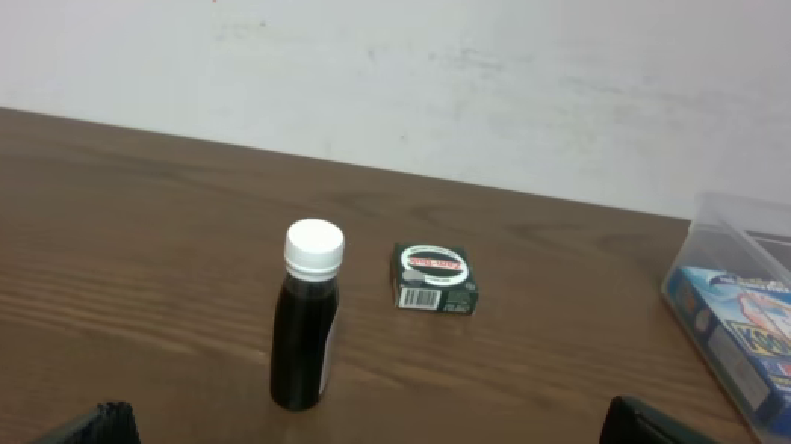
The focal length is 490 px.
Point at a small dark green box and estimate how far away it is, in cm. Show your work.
Position in the image: (434, 283)
Endpoints: (392, 274), (475, 281)
Size in pixels = sqrt((475 - 392)^2 + (281 - 274)^2) = 83 px
Physical size: about 6.6 cm
Depth = focal length * physical size / size in pixels = 490 * 6.6 / 83 = 39.0 cm
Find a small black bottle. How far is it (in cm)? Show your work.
Position in the image: (306, 311)
Endpoints: (275, 311), (334, 318)
Size in pixels = sqrt((334 - 275)^2 + (318 - 311)^2) = 59 px
Physical size: about 3.1 cm
Depth = focal length * physical size / size in pixels = 490 * 3.1 / 59 = 25.7 cm
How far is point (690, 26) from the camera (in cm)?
50.0
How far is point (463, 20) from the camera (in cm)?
51.4
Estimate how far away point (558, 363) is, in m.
0.363
